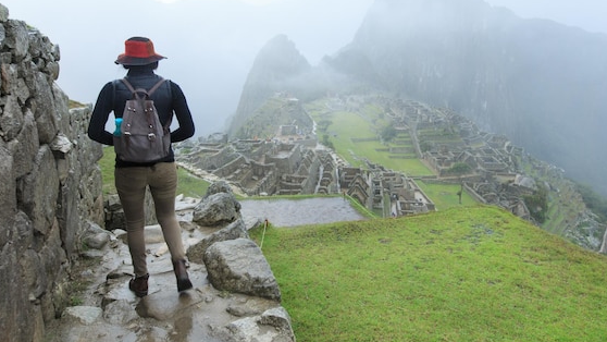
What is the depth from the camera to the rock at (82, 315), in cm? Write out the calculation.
Edges: (62, 315), (102, 315)
Real span parallel to the image plane ~ 37.5 cm
Span in pixels = 102 - 62 = 40 px
Focal length ~ 420 px
Depth = focal length * real span / span in pixels = 420 * 37.5 / 40 = 393.8 cm
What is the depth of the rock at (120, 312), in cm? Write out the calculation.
Edges: (103, 315), (138, 315)
Real span parallel to the image plane ~ 33.8 cm
Span in pixels = 138 - 103 = 35 px
Depth = focal length * real span / span in pixels = 420 * 33.8 / 35 = 405.6 cm
